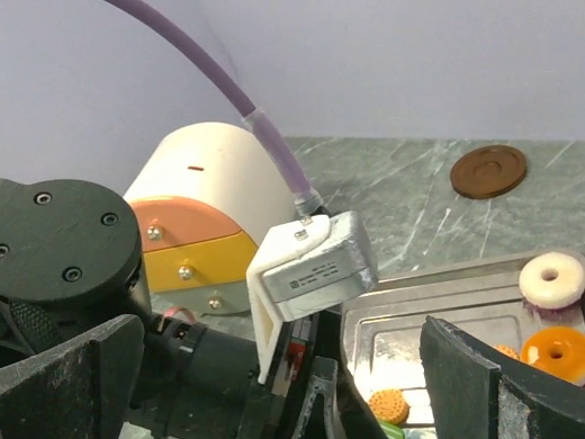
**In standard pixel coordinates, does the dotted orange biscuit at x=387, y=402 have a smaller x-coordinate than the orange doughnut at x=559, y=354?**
yes

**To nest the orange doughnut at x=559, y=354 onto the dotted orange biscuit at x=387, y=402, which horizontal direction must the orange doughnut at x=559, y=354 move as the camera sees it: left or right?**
left

